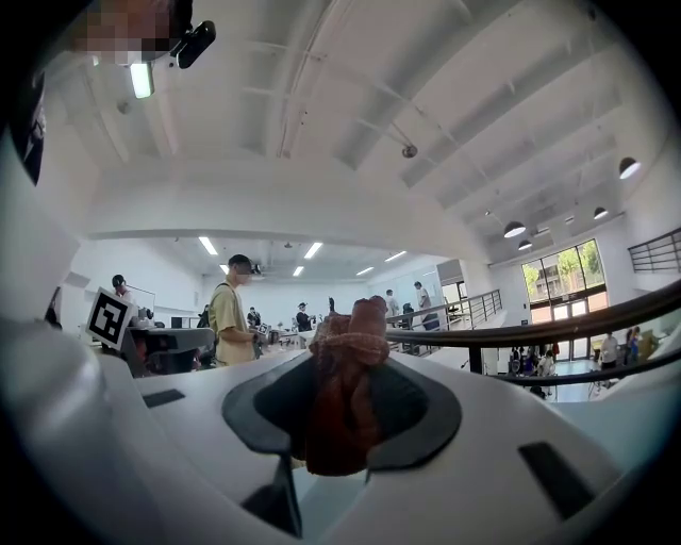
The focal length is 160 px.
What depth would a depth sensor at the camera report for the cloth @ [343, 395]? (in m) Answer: 0.08 m
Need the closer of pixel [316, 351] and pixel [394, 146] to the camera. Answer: Pixel [316, 351]
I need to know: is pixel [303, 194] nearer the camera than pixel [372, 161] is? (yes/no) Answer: Yes
